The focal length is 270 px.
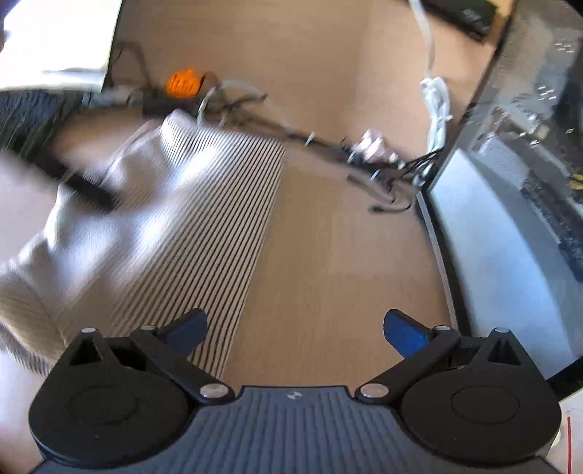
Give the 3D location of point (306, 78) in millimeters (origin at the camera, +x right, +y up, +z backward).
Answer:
(17, 264, -367)

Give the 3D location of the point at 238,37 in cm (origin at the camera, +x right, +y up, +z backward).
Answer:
(-9.2, 33.4, -33.1)

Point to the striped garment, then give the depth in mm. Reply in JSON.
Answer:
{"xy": [190, 226], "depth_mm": 194}

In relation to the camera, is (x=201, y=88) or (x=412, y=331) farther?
(x=201, y=88)

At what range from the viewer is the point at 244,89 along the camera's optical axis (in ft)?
1.172

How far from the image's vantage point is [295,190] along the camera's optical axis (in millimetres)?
328

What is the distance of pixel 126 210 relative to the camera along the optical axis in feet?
0.617

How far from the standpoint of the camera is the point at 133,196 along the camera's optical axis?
0.199 metres

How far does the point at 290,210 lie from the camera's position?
300 mm

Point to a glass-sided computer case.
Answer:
(517, 204)

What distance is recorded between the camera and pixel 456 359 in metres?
0.072

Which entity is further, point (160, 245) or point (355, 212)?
point (355, 212)

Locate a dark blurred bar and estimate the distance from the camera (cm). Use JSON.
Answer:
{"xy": [73, 179], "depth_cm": 16.1}

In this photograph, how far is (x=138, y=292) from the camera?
0.147 metres

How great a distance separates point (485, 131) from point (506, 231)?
0.187m

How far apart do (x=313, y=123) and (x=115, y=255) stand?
1.196ft

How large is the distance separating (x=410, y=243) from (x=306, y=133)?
0.246 m

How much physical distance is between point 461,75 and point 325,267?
37.2 cm

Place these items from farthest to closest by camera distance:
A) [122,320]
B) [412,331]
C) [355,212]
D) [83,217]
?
[355,212]
[83,217]
[122,320]
[412,331]

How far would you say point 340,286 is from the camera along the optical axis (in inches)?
9.66
